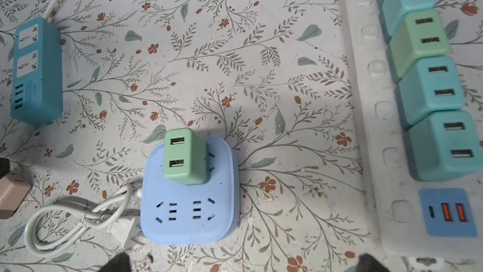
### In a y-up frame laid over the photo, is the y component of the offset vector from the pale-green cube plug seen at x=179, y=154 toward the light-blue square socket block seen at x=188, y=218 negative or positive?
negative

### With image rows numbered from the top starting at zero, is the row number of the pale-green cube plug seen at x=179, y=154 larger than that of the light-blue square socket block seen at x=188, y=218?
no

